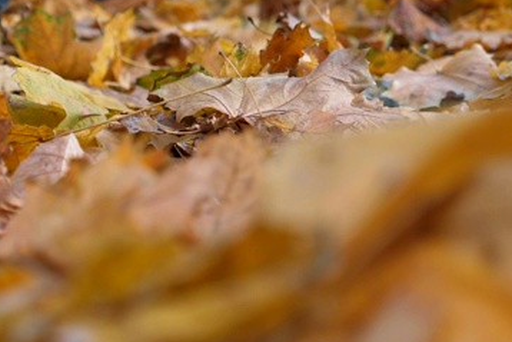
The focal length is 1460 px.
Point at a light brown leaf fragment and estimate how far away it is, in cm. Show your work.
Position in the image: (273, 92)
Endpoints: (153, 92), (371, 83)
Size in the image = sqrt((371 - 153)**2 + (92 - 83)**2) = 218 px
Physical size ~ 14.3 cm
Distance from the camera = focal length * physical size / size in the image = 1460 * 14.3 / 218 = 95.8 cm
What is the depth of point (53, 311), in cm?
59.9
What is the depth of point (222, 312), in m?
0.585
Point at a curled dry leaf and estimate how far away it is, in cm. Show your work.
Position in the image: (55, 45)
Endpoints: (16, 26), (90, 63)
Size in the image = sqrt((90 - 16)**2 + (63 - 26)**2) = 83 px
Physical size ~ 6.5 cm
Distance from the camera = focal length * physical size / size in the image = 1460 * 6.5 / 83 = 114.3 cm
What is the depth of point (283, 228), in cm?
58.4
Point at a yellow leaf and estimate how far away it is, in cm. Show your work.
Position in the image: (112, 49)
Endpoints: (97, 85), (126, 10)
Size in the image = sqrt((126 - 97)**2 + (85 - 10)**2) = 80 px
Physical size ~ 6.3 cm
Distance from the camera = focal length * physical size / size in the image = 1460 * 6.3 / 80 = 115.0 cm
